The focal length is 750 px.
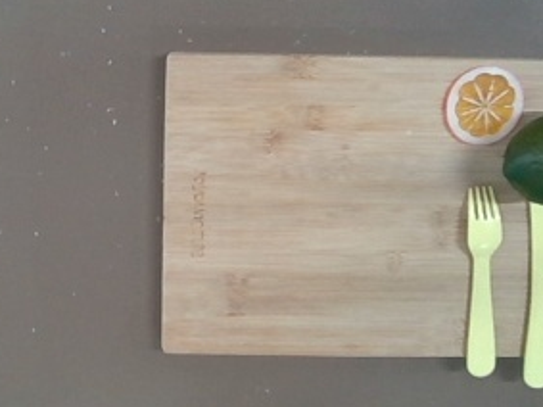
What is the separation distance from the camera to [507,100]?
566 millimetres

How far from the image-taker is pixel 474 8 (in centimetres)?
56.3

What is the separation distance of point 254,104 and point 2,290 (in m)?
0.249

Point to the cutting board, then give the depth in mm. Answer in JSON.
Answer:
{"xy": [348, 202], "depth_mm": 576}

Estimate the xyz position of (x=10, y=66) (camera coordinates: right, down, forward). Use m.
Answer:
(-0.193, -0.102, 0.527)

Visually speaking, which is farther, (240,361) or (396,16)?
(240,361)

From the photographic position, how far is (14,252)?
22.35 inches

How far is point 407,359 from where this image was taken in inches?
25.07

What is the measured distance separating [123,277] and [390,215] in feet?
0.696

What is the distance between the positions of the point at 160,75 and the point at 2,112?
4.81 inches

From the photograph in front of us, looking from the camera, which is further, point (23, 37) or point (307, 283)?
point (307, 283)

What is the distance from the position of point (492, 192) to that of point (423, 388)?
6.97 inches

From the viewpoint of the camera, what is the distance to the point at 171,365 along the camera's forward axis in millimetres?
612

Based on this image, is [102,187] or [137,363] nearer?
[102,187]

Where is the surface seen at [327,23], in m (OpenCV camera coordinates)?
(0.039, -0.132, 0.551)

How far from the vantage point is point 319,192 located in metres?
0.571

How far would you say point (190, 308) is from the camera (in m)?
0.586

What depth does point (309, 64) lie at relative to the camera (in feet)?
1.781
